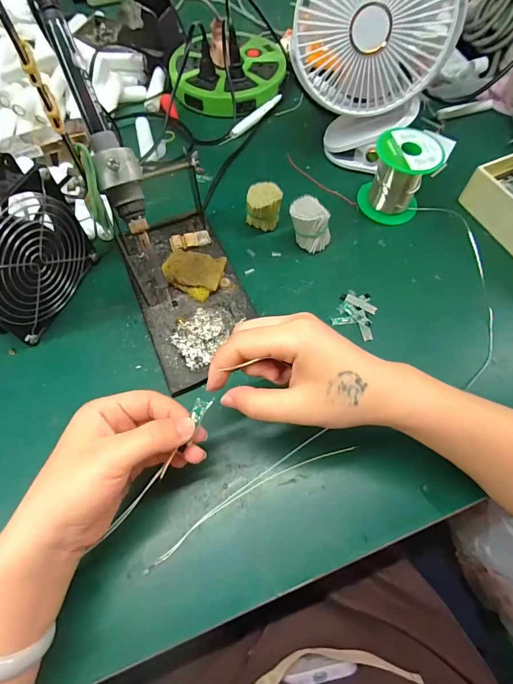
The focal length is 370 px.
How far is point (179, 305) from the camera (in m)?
0.359
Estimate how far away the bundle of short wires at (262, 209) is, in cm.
39.9
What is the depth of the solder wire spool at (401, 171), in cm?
40.5
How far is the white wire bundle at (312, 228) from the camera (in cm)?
38.9
